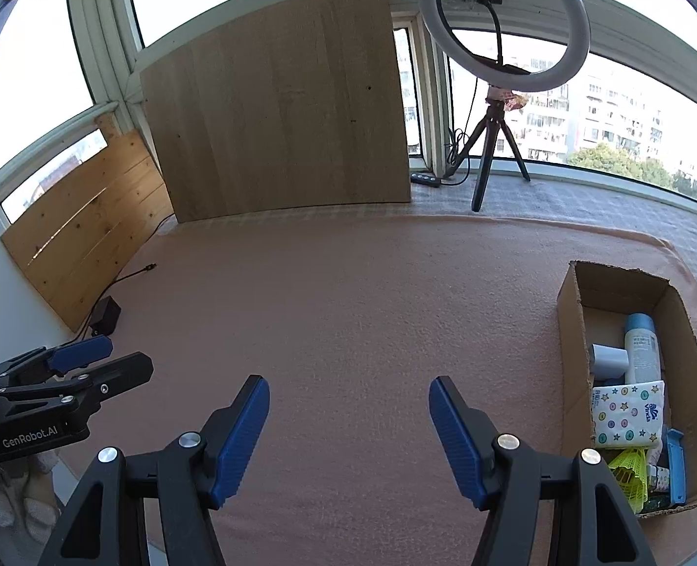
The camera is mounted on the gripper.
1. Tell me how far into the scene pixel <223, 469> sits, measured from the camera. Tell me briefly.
Looks like 2.5 inches.
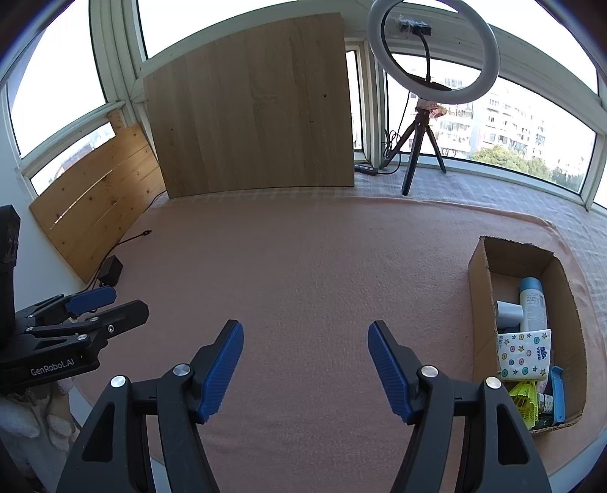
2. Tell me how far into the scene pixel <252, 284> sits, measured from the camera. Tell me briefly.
Looks like 13.6 inches.
